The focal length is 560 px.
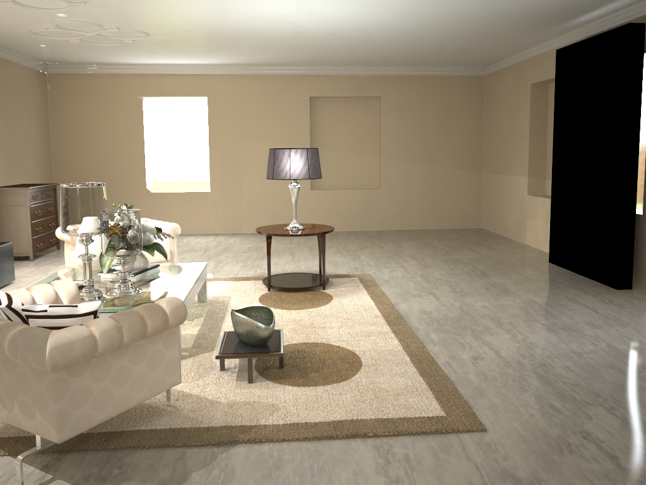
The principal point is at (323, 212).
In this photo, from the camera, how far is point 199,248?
6828 millimetres

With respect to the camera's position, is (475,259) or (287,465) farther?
(475,259)

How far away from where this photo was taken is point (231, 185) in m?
8.02

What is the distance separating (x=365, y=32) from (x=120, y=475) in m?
4.77

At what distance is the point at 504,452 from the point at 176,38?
523cm

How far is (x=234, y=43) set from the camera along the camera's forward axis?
6.23 meters

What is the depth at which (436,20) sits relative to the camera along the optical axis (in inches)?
205

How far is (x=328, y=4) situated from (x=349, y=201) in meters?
3.90

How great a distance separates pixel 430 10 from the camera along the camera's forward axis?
190 inches

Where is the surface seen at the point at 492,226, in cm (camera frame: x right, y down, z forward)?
(242, 20, 799)

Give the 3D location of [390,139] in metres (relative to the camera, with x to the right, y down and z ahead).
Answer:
(0.99, -1.07, 8.14)

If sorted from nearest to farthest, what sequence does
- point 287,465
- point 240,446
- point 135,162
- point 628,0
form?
point 287,465 → point 240,446 → point 628,0 → point 135,162

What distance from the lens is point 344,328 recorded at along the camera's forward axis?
3.65 metres

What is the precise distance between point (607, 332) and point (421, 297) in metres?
1.36

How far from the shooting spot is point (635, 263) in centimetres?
479

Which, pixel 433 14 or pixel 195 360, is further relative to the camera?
pixel 433 14

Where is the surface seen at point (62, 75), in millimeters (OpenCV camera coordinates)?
(-3585, -1882, 7678)

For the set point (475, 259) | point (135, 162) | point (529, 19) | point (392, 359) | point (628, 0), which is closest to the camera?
point (392, 359)

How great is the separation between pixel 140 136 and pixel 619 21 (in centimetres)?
597

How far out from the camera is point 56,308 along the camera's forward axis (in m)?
2.09

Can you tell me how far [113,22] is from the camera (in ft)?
17.1

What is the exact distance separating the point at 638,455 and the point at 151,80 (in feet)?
23.8

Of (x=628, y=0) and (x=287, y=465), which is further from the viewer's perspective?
(x=628, y=0)
